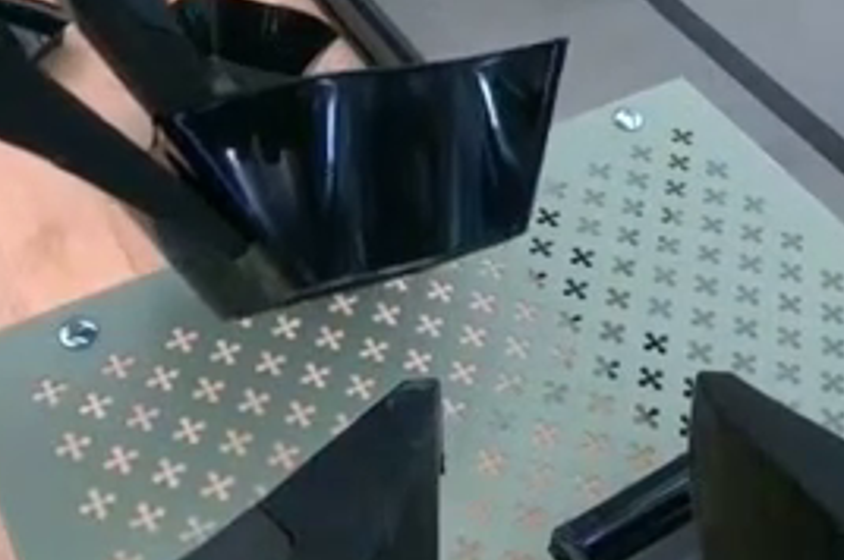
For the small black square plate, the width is 1.5 inches.
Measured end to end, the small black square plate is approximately 2.6 inches.
